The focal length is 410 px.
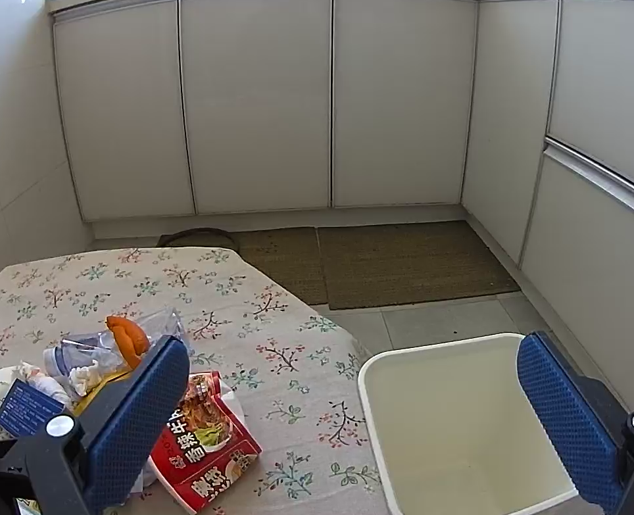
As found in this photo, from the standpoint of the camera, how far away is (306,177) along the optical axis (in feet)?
3.65

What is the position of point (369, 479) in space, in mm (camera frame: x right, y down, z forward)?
(40, 186, 301)

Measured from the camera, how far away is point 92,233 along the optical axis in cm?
118.8

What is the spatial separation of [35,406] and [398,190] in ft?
3.45

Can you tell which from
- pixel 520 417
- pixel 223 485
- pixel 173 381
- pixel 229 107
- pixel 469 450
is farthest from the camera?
pixel 229 107

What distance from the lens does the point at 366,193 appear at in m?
1.15

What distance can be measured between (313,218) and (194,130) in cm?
43.4

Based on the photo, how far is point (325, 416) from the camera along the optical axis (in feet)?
1.19

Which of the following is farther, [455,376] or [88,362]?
[455,376]

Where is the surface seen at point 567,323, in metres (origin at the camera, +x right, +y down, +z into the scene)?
(0.476, 0.136, 0.665)

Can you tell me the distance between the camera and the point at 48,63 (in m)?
0.84

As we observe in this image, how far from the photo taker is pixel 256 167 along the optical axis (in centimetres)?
108.8

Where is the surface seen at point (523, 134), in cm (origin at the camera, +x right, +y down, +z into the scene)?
(44.9, -26.6, 77.7)

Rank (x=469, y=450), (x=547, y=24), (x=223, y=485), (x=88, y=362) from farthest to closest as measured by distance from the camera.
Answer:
(x=547, y=24) → (x=469, y=450) → (x=88, y=362) → (x=223, y=485)

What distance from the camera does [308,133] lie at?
104.6 cm

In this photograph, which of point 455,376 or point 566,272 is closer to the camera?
point 455,376

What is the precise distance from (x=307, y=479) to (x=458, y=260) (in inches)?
34.25

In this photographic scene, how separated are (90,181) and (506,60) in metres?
1.19

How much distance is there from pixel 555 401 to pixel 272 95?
1.03m

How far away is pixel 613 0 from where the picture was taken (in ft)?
1.35

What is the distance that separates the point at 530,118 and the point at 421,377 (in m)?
0.62

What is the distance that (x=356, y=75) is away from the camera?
97.0cm

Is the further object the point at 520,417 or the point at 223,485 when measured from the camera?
the point at 520,417
